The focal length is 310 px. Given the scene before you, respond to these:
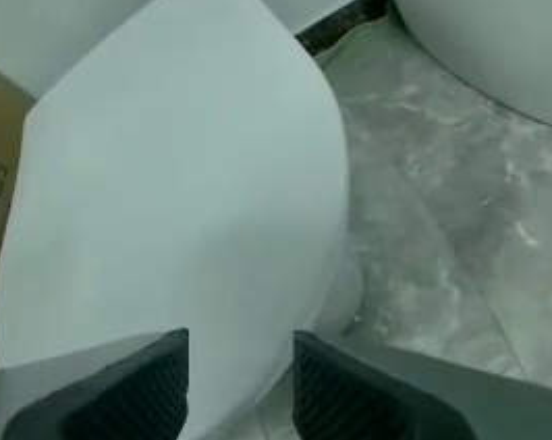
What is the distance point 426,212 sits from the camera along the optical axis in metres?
0.53

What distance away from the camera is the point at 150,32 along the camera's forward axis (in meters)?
0.27

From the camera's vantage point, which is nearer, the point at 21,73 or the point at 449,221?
the point at 21,73

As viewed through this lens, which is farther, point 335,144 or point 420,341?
point 420,341

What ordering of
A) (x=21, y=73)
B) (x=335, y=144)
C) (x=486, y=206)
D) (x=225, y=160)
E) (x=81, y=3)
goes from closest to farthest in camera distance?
(x=335, y=144) → (x=225, y=160) → (x=81, y=3) → (x=21, y=73) → (x=486, y=206)

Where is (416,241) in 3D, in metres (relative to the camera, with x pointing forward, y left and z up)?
(0.519, -0.238, -0.040)

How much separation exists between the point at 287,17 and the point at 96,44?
1.671 feet

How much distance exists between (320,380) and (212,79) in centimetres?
20.3

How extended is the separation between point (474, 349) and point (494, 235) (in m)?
0.18

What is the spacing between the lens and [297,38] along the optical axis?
73.6 centimetres

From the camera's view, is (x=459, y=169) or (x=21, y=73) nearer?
(x=21, y=73)

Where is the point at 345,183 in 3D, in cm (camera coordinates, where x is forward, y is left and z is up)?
(14.8, -3.3, 1.7)

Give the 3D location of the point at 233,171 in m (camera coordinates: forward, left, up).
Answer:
(0.179, 0.025, 0.028)

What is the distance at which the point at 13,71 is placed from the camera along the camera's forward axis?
0.33 meters

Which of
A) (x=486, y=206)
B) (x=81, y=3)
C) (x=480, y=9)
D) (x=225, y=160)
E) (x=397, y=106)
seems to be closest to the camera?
(x=225, y=160)

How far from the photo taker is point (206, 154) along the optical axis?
192mm

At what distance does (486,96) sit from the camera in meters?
0.55

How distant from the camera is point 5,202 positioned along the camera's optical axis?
17.40 inches

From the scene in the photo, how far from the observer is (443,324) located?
0.45 metres

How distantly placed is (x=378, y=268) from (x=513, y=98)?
15.78 inches

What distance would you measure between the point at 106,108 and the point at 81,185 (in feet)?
0.26

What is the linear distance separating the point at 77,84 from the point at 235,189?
28.7cm

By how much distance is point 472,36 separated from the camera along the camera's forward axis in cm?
44.6
